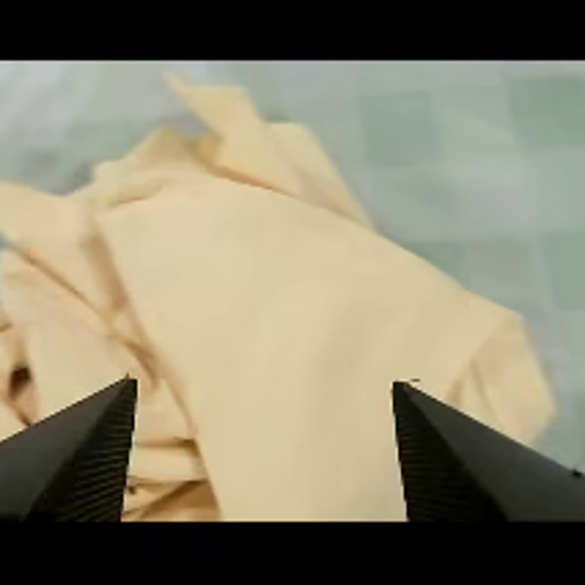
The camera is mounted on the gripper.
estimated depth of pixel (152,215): 13.0in
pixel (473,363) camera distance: 12.6in
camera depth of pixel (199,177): 13.2in
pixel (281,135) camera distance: 13.7in
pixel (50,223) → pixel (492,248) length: 8.8in
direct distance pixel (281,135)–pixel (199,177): 2.0in
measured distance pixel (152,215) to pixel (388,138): 5.0in
